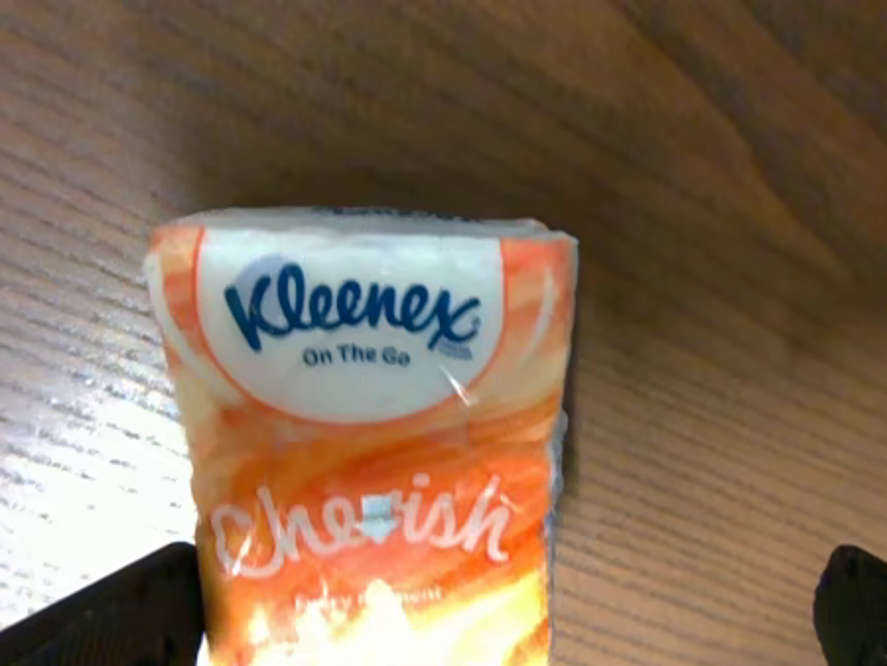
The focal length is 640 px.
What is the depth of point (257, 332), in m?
0.07
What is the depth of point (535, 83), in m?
0.10
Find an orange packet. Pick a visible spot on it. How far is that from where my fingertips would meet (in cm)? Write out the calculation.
Where the fingertips would meet: pixel (498, 582), depth ≈ 9.5 cm
Orange packet: pixel (367, 324), depth ≈ 7.4 cm
Ahead = object depth - fingertip depth = 7.4 - 9.5 = -2.1 cm
Right of the fingertips ≈ -1.5 cm
Down from the fingertips ≈ -3.7 cm
Total distance = sqrt(ahead^2 + right^2 + down^2) = sqrt((-2.1)^2 + (-1.5)^2 + (-3.7)^2) = 4.5 cm
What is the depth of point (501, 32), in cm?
9.7
